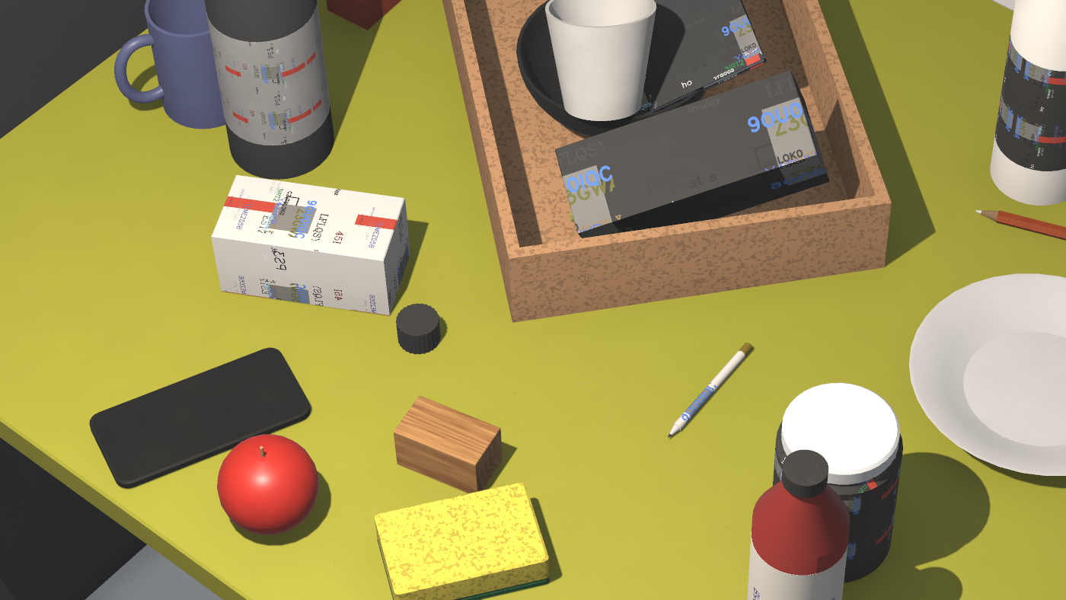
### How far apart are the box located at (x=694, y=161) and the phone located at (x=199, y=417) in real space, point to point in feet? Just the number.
1.4

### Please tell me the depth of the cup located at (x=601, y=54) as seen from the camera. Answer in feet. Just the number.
6.5

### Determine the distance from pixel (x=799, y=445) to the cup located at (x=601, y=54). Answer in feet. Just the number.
1.3

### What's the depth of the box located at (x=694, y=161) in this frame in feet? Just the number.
6.4

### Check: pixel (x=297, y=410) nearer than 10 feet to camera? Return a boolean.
True

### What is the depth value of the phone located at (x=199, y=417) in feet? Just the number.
6.3

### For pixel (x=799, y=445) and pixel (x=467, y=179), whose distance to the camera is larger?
pixel (x=467, y=179)

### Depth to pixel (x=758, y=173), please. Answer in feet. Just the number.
6.4

